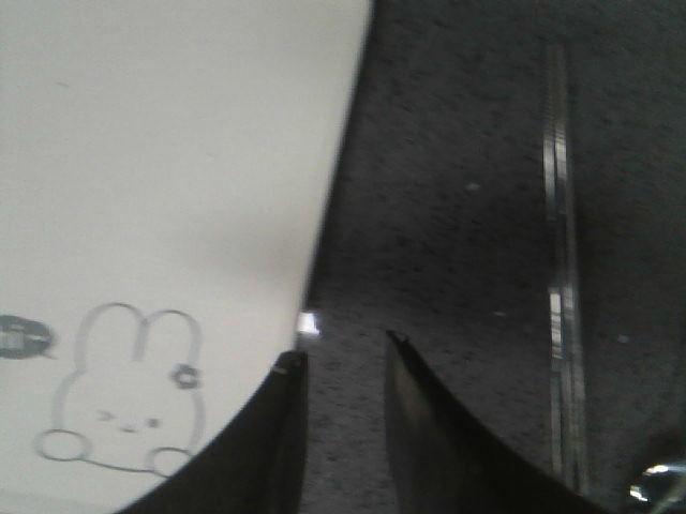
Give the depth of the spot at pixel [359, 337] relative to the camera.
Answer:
Seen from the camera, the spot at pixel [359, 337] lies at a depth of 220mm.
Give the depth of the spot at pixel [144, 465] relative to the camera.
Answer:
Seen from the camera, the spot at pixel [144, 465] lies at a depth of 223mm.
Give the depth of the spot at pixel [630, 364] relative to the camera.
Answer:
Seen from the camera, the spot at pixel [630, 364] lies at a depth of 221mm.
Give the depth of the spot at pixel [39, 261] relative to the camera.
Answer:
Seen from the camera, the spot at pixel [39, 261] lies at a depth of 215mm.
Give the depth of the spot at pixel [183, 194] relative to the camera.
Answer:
Seen from the camera, the spot at pixel [183, 194] lies at a depth of 213mm.
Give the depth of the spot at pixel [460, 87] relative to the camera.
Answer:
Seen from the camera, the spot at pixel [460, 87] lies at a depth of 211mm.
